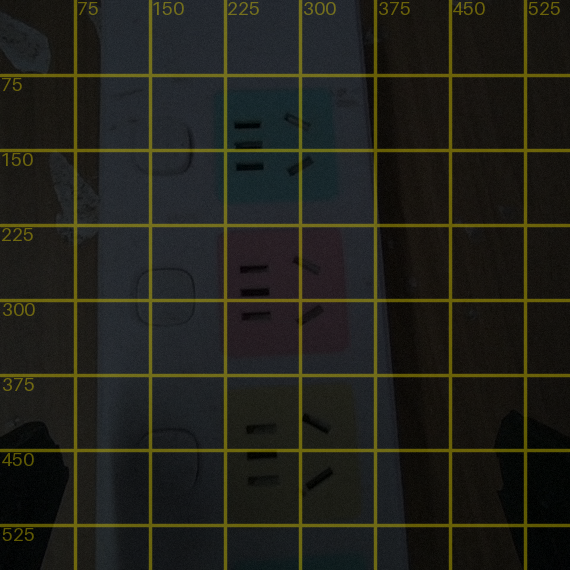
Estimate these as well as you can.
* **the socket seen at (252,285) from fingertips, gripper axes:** Left by 0.7 cm, then up by 1.7 cm, then forward by 4.0 cm
